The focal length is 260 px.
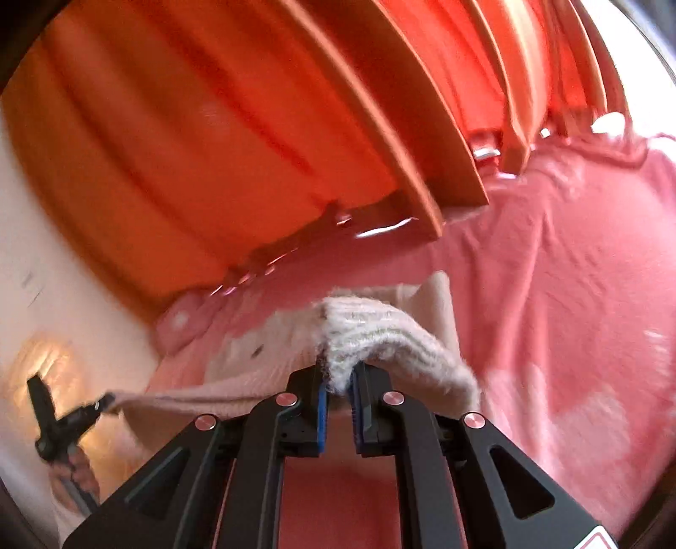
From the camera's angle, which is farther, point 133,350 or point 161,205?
point 133,350

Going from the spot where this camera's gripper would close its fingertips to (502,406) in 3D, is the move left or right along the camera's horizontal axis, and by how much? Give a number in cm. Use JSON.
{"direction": "right", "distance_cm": 15.7}

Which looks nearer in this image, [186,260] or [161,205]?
[161,205]

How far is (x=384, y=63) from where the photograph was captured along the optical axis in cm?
29.1

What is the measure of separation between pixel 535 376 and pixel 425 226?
1.034 feet

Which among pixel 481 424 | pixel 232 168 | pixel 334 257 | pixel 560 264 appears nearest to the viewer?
pixel 481 424

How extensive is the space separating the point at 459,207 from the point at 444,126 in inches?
6.71

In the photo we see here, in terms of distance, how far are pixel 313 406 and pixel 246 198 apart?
20.05 inches

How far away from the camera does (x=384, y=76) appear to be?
12.19 inches

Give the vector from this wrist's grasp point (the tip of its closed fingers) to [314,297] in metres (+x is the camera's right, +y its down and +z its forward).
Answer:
(-0.054, -0.005, 0.368)

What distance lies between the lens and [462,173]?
386 mm

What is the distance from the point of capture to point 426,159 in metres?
0.398

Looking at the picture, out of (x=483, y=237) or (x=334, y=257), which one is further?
(x=334, y=257)

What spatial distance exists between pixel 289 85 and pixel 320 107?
0.071 meters

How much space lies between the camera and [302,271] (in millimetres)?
590

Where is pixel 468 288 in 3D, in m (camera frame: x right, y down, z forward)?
(0.170, 0.010, 0.324)

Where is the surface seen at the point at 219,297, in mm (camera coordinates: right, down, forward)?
(-360, 49, 699)

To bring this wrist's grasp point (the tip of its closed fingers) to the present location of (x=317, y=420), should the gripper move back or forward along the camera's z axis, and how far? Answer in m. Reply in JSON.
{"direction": "back", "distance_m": 0.055}

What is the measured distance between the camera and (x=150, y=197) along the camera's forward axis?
443 mm

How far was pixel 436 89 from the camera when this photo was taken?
0.964 ft

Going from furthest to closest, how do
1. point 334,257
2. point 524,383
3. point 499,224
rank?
1. point 334,257
2. point 499,224
3. point 524,383

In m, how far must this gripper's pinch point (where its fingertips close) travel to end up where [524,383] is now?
0.208

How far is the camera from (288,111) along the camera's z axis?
38.5 centimetres

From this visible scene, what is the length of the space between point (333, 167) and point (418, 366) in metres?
0.428

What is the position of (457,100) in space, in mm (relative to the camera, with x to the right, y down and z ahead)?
(250, -392, 426)

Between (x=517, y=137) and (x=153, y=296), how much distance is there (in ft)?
3.218

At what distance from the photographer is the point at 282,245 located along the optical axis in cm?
62.6
